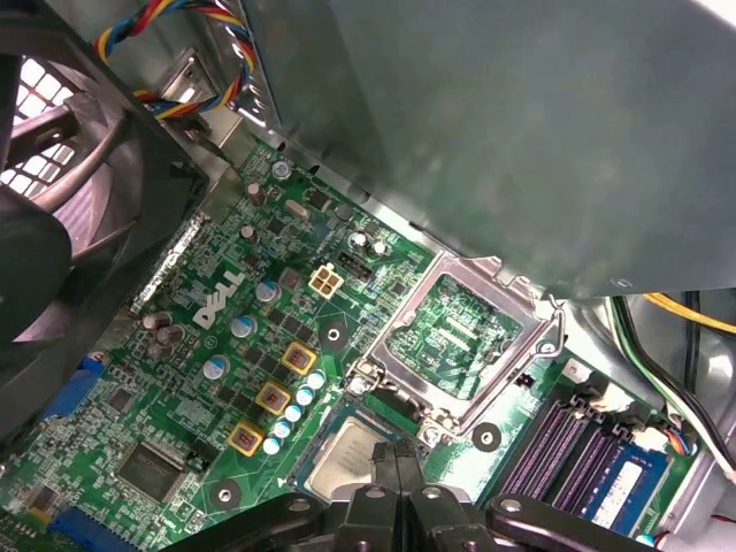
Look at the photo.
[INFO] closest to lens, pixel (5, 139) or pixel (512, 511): pixel (5, 139)
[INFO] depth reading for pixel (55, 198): 96 millimetres
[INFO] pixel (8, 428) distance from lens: 116 millimetres
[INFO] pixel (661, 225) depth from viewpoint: 90 millimetres
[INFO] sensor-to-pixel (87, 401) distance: 175 millimetres
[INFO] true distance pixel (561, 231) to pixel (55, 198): 120 millimetres
